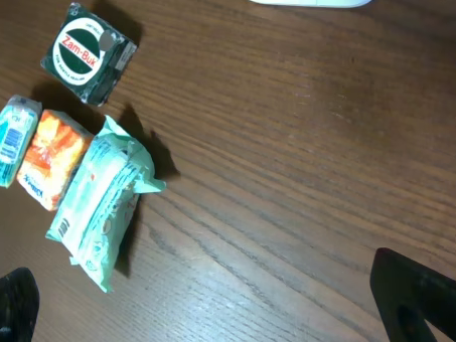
estimated depth of the mint wipes pack at pixel x=102, y=201	0.247 m
object width the dark green round-labelled Zam-Buk tin at pixel x=88, y=52	0.066 m
point-to-point distance the mint wipes pack at pixel x=102, y=201–the orange tissue pack at pixel x=53, y=155	0.065 m
